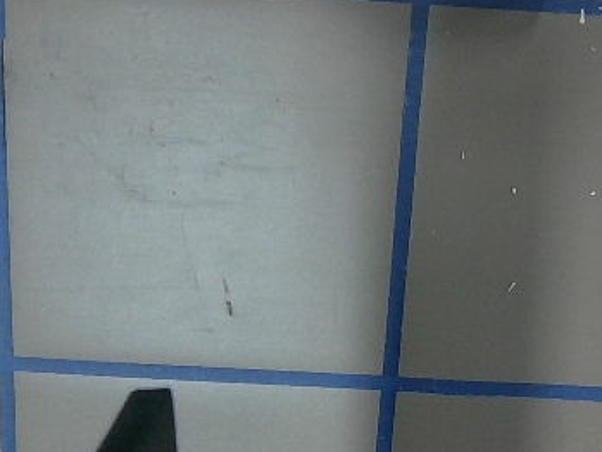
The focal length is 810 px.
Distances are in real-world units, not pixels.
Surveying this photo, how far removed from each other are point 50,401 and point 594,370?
1.126 feet

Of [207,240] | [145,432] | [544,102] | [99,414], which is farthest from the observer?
[99,414]

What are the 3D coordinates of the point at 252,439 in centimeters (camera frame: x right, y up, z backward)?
(-3.0, -13.6, -52.5)

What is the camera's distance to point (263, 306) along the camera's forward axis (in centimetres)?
50.0

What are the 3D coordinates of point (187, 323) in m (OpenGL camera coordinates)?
(-0.070, -0.060, -0.506)

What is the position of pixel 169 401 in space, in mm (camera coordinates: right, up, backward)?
(-23, -30, -144)

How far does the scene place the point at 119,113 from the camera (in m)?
0.473

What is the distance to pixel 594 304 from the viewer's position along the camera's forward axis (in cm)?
48.8

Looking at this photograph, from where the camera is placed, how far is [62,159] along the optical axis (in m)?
0.483

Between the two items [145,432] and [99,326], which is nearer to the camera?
[145,432]

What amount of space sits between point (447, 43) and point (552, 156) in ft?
0.298

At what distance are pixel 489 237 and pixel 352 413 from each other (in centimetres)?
14.2

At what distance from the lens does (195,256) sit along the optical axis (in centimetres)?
49.4

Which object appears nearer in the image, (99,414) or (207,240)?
(207,240)

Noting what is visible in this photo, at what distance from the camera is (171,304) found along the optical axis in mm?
504

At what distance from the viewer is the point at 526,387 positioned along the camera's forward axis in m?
0.505

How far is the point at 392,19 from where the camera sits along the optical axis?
45.0cm

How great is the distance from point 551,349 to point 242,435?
203 mm

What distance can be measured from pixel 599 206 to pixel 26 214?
0.342 metres

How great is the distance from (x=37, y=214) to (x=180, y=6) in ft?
0.498

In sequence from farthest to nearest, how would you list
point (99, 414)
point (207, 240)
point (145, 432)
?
point (99, 414) > point (207, 240) > point (145, 432)

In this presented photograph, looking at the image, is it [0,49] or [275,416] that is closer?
[0,49]

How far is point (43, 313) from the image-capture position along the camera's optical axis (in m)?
0.510
